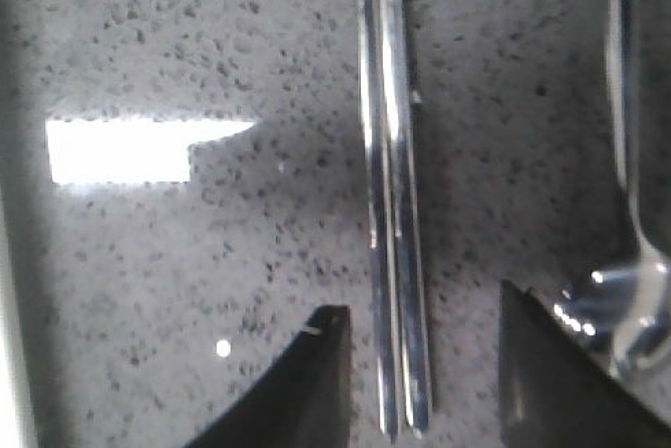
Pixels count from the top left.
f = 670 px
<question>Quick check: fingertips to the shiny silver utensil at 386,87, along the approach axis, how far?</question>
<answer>5.6 centimeters</answer>
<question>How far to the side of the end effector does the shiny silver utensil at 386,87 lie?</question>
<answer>1.1 centimeters left</answer>
